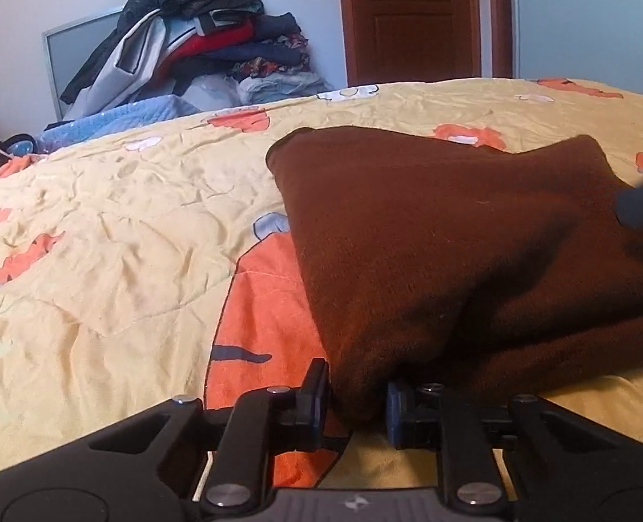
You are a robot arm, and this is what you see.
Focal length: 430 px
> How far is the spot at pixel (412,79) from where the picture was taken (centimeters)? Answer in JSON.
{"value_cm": 241.6}
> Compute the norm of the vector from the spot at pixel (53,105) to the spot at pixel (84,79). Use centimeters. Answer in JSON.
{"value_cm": 52.7}
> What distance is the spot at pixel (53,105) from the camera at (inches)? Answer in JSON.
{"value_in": 83.3}
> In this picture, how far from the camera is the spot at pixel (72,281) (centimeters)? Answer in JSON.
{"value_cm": 26.1}
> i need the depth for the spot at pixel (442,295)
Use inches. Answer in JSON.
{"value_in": 5.5}
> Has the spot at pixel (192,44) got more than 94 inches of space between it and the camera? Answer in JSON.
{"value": false}
